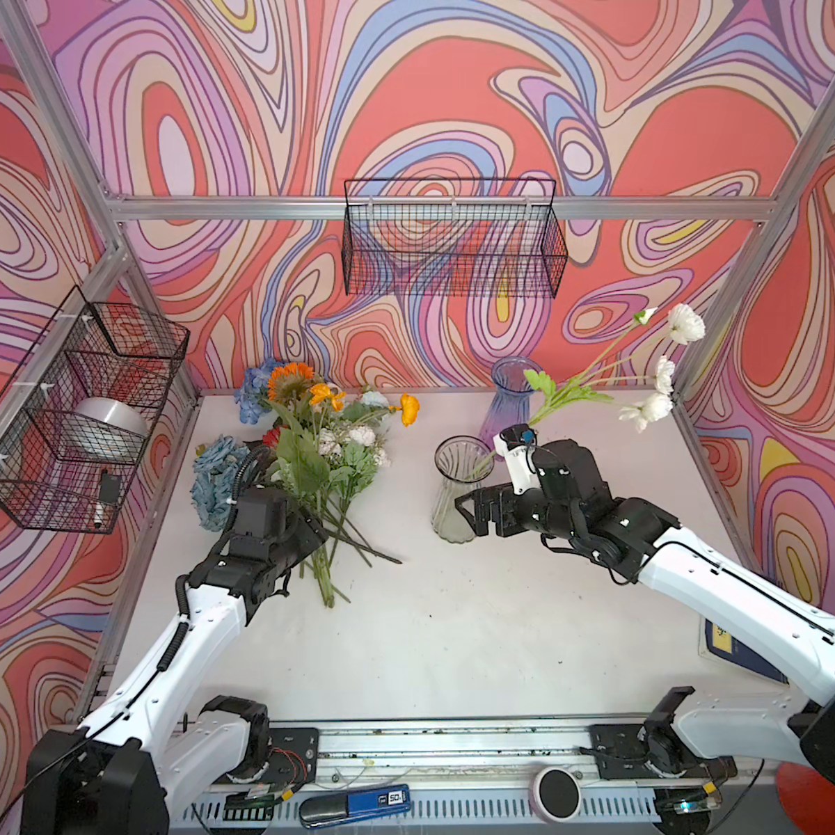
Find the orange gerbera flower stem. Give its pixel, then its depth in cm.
(285, 381), 99.4 cm
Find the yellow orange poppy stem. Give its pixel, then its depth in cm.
(409, 406), 104.9 cm
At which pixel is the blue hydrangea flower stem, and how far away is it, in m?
(251, 396), 1.126 m
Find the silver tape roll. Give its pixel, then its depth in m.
(101, 427), 0.708 m
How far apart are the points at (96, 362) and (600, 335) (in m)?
1.007
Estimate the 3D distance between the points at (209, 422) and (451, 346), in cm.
59.1
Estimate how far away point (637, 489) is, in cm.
106.4
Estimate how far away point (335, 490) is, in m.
1.006
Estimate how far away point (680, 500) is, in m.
1.054
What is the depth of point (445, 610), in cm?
89.6
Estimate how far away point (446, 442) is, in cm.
86.2
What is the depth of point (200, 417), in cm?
118.8
